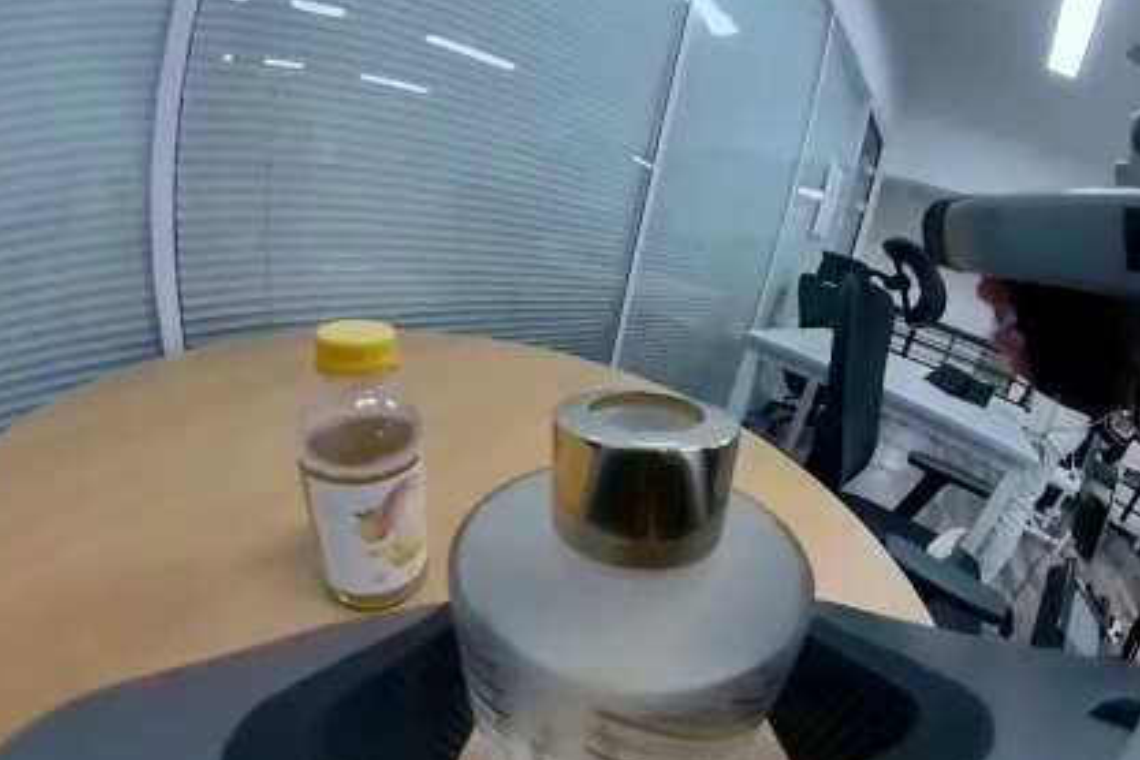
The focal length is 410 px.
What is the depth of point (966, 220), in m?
0.106
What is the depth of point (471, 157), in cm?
72.6
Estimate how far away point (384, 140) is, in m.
0.591
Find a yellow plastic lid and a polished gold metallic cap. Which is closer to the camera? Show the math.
Yellow plastic lid: pixel (345, 348), depth ≈ 17.1 cm
Polished gold metallic cap: pixel (638, 460), depth ≈ 5.0 cm
Depths: 5.0 < 17.1
Answer: polished gold metallic cap
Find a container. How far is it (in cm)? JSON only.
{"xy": [359, 430], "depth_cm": 18.7}
